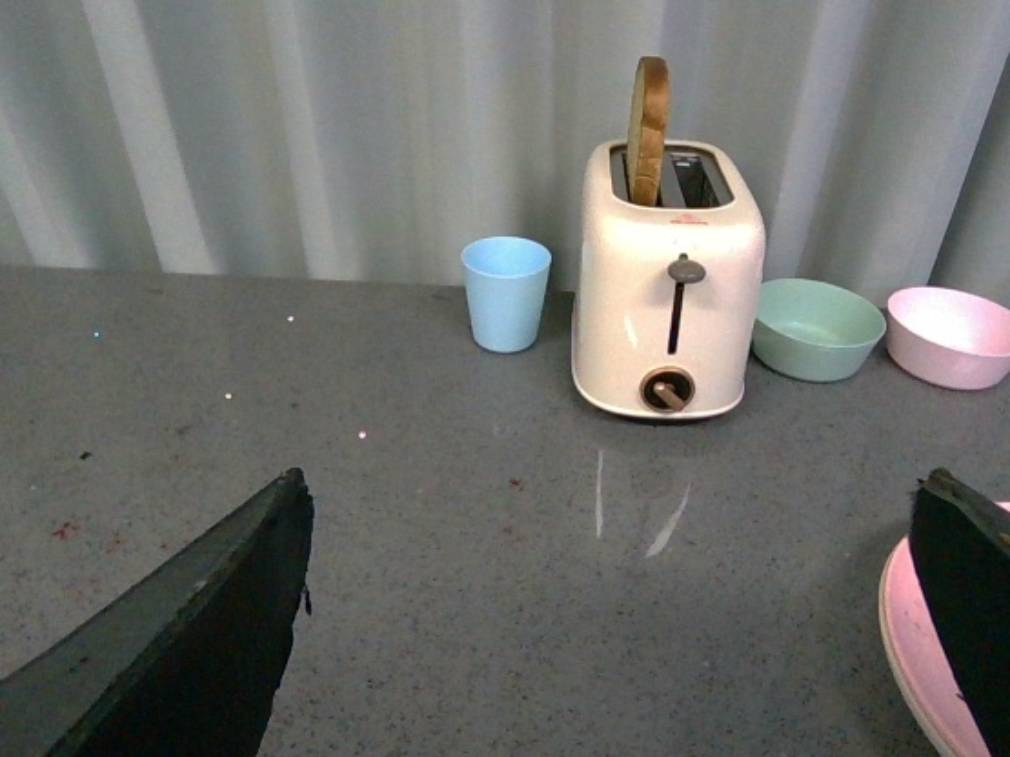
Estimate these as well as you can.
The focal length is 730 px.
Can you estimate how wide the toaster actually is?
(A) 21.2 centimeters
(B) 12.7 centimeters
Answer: (B) 12.7 centimeters
